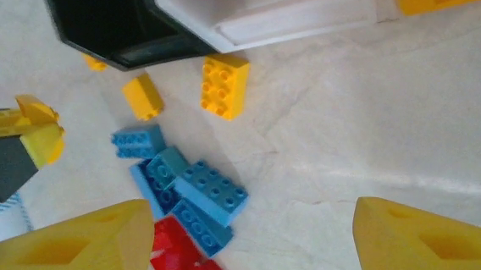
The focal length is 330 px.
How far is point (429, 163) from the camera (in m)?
0.218
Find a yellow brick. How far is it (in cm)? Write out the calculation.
Location: (225, 71)
Edge pixels: (202, 83), (244, 89)
Apparent size = sqrt((244 - 202)^2 + (89 - 83)^2) = 42 px
Actual size ≈ 3.4 cm
Depth = focal length * actual size / apparent size = 330 * 3.4 / 42 = 26.7 cm
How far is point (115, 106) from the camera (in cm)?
38.9
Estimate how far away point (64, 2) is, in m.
0.264
